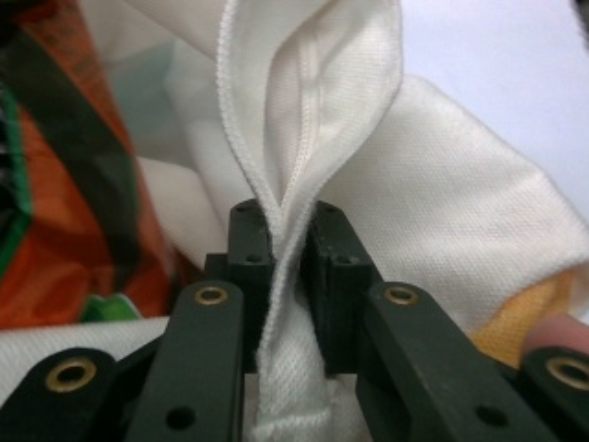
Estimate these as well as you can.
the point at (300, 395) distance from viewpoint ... 0.07 meters.
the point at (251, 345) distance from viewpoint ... 0.08 meters.
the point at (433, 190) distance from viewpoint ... 0.10 meters.
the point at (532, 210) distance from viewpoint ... 0.10 meters.
